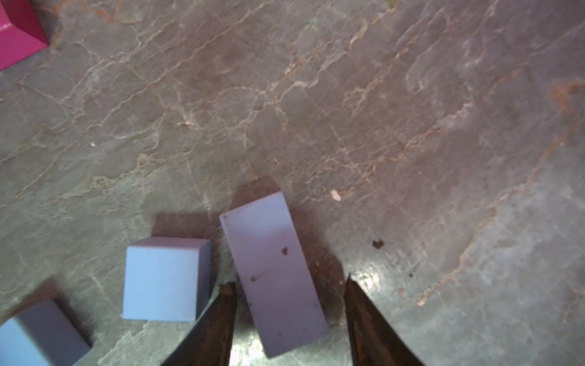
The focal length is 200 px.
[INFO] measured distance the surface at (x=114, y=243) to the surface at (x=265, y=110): 9.5 centimeters
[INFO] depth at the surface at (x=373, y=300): 10.1 centimeters
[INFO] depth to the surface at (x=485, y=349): 10.1 centimeters
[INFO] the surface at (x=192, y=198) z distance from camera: 10.0 centimeters
